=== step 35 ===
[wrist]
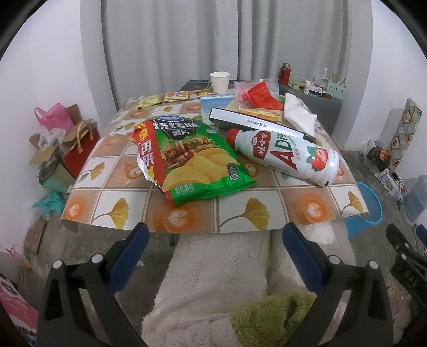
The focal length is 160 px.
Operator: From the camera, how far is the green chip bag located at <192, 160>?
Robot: The estimated depth of the green chip bag located at <192, 160> from the camera is 0.224 m.
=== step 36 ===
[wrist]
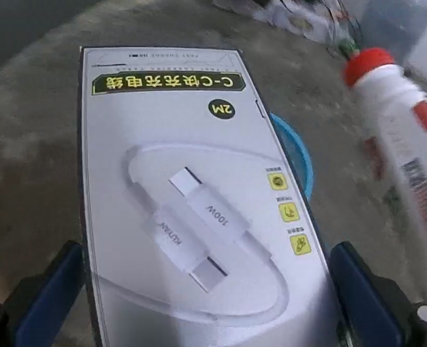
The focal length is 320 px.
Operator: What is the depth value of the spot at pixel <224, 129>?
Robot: In this image, the depth of the spot at pixel <224, 129> is roughly 0.126 m.
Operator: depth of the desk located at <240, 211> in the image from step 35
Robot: The photo places the desk located at <240, 211> in the image from step 35 at a depth of 0.213 m.
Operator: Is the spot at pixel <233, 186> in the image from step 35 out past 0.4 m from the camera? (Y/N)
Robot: N.
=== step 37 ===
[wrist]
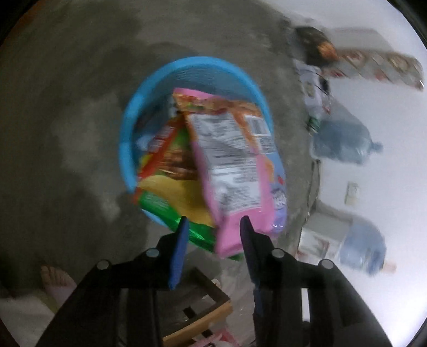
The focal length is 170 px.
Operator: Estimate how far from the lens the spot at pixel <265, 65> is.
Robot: The spot at pixel <265, 65> sits 0.543 m from the camera.
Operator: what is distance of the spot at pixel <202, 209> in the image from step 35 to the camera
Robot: The photo places the spot at pixel <202, 209> in the image from step 35 at a depth of 0.215 m.
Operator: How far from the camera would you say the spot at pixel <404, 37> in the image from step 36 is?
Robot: The depth of the spot at pixel <404, 37> in the image from step 36 is 0.953 m.
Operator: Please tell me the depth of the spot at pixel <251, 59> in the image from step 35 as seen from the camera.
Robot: Along the camera's viewing axis, the spot at pixel <251, 59> in the image from step 35 is 0.964 m out.
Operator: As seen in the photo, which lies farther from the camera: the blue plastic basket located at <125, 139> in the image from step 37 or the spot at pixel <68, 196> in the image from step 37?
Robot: Seen from the camera, of the blue plastic basket located at <125, 139> in the image from step 37 and the spot at pixel <68, 196> in the image from step 37 the further one is the spot at pixel <68, 196> in the image from step 37.
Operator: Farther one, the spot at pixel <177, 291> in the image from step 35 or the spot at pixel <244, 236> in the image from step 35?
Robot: Looking at the spot at pixel <177, 291> in the image from step 35 and the spot at pixel <244, 236> in the image from step 35, the one further back is the spot at pixel <244, 236> in the image from step 35.
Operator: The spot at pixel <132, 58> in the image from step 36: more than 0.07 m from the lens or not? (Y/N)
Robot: Y.
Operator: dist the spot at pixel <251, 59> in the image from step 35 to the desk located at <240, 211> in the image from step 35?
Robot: A string stretched from the spot at pixel <251, 59> in the image from step 35 to the desk located at <240, 211> in the image from step 35 would measure 1.232 m.
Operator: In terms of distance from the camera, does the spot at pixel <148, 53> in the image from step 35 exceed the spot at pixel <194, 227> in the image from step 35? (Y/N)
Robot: Y.
